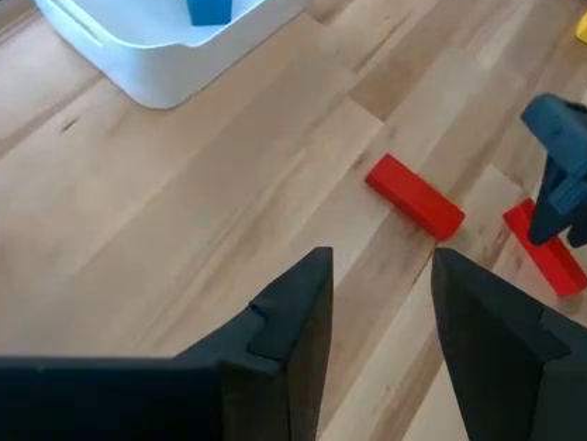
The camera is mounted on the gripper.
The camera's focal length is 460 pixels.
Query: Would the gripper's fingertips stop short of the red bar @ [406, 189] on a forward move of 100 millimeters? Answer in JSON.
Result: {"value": true}
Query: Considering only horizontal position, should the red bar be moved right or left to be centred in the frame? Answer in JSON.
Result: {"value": "left"}
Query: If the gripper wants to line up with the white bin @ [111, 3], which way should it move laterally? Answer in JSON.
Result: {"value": "left"}
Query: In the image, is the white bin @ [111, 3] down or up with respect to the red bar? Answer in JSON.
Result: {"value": "up"}
